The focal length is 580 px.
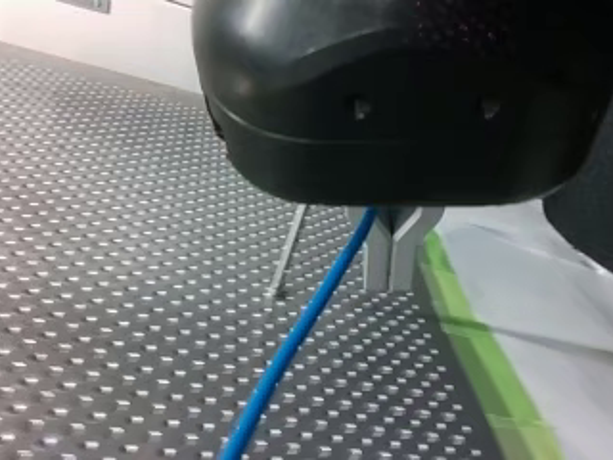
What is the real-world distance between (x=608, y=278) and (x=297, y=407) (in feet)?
1.932

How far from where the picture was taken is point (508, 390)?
45.3cm

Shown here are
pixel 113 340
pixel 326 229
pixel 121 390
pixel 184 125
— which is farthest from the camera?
pixel 184 125

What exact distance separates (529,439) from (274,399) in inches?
7.45

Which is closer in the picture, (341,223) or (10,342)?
(10,342)

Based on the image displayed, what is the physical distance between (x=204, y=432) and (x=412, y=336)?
0.206m

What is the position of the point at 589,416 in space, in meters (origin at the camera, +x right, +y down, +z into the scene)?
(0.229, 0.152, 0.456)

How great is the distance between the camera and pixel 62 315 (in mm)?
390

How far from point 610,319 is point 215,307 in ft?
1.544

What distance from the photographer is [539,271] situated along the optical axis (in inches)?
27.52

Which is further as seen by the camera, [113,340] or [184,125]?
[184,125]

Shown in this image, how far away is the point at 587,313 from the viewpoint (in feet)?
2.092

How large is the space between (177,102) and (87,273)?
16.37 inches

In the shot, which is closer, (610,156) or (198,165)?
(198,165)

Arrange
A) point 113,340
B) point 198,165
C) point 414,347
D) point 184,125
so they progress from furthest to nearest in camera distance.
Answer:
point 184,125
point 198,165
point 414,347
point 113,340

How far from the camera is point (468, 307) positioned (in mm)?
549

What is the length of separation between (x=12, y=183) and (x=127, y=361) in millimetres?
227

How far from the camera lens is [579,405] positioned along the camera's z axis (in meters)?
0.466

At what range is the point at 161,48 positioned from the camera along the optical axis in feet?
4.089

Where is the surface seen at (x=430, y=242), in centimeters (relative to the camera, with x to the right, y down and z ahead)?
(14.0, 1.4, 65.1)

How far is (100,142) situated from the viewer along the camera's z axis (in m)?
0.624

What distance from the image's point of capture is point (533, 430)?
419 millimetres

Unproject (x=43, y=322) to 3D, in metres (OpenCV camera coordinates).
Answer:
(-0.166, 0.059, 0.379)
